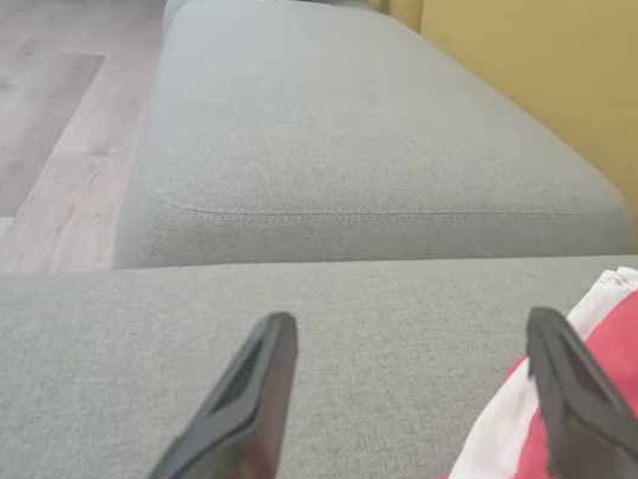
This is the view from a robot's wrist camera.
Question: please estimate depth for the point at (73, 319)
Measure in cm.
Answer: Estimated at 34.2 cm.

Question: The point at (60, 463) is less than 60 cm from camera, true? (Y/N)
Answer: Y

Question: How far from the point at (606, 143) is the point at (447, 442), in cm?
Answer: Estimated: 64.0 cm.

